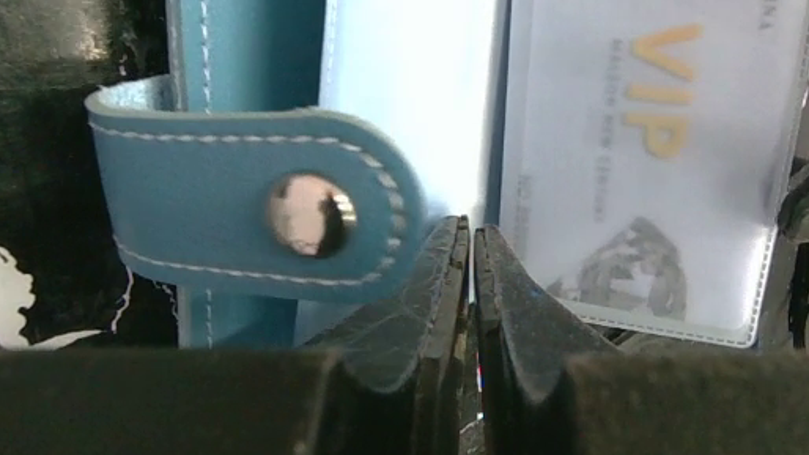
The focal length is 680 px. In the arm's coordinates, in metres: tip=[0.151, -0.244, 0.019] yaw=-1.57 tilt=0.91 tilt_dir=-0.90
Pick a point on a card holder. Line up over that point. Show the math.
Card holder: pixel (219, 128)
Going straight down, the gripper lands at: (444, 224)
Error right in the picture ≈ -0.059 m
Error up in the picture ≈ 0.043 m
Picture right, in the arm's axes = (cos(yaw), sin(yaw)) = (cos(-1.57), sin(-1.57)) = (0.001, -1.000)
Picture up, in the arm's axes = (-sin(yaw), cos(yaw)) = (1.000, 0.001)
Move = error right * picture right + error up * picture up = -0.059 * (0.001, -1.000) + 0.043 * (1.000, 0.001) = (0.043, 0.059) m
New position = tip + move = (0.151, -0.244) + (0.043, 0.059) = (0.194, -0.185) m
Distance to move = sqrt(0.043^2 + 0.059^2) = 0.073 m
Already lined up (within 0.02 m)? 0.073 >= 0.02, so no
